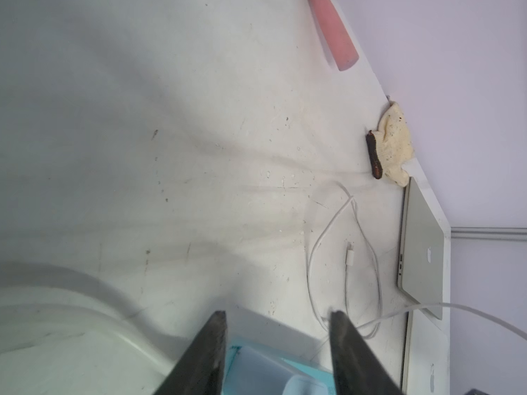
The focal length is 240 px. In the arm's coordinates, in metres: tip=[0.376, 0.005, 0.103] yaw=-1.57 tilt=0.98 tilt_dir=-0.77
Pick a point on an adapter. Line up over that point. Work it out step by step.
Adapter: pixel (350, 257)
Where the gripper would land: (186, 290)
Error right in the picture: about 0.210 m
Error up in the picture: about 0.005 m
Picture right, in the arm's axes = (cos(yaw), sin(yaw)) = (cos(-1.57), sin(-1.57)) = (0.001, -1.000)
Picture up, in the arm's axes = (-sin(yaw), cos(yaw)) = (1.000, 0.001)
Move = error right * picture right + error up * picture up = 0.210 * (0.001, -1.000) + 0.005 * (1.000, 0.001) = (0.005, -0.210) m
Goal = tip + move = (0.376, 0.005) + (0.005, -0.210) = (0.381, -0.205) m
Distance to move = sqrt(0.005^2 + (-0.210)^2) = 0.210 m
Lined up to begin with (within 0.02 m)? 0.210 >= 0.02, so no
